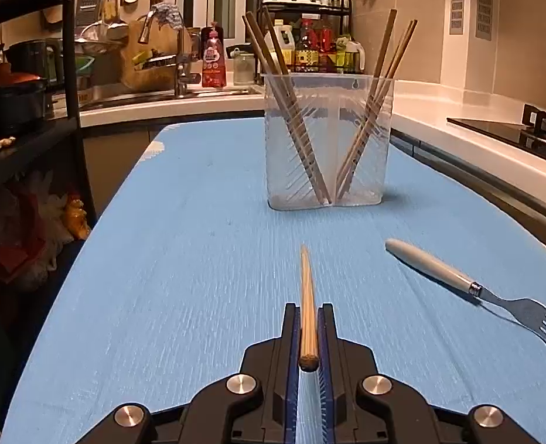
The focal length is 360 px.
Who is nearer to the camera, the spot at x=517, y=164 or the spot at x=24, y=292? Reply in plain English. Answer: It looks like the spot at x=517, y=164 is nearer.
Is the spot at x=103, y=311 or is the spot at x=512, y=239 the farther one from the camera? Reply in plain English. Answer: The spot at x=512, y=239, it's more distant.
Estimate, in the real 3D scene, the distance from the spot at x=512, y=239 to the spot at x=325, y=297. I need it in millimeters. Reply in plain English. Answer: Around 240mm.
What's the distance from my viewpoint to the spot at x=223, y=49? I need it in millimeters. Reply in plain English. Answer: Maybe 1534mm.
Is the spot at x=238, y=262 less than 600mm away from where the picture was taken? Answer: yes
